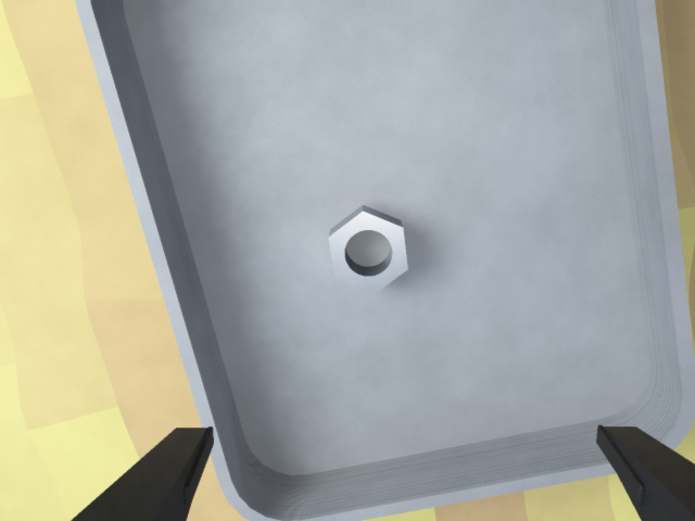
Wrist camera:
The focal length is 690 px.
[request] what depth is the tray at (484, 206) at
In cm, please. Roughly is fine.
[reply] 37 cm.
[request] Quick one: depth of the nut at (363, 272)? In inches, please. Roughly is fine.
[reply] 14 in.
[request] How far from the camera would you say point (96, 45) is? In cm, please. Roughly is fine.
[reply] 31 cm.
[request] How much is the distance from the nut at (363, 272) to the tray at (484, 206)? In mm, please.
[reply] 74 mm.
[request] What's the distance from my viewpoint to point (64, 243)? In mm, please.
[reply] 382 mm.
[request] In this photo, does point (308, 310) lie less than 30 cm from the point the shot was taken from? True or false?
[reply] False.
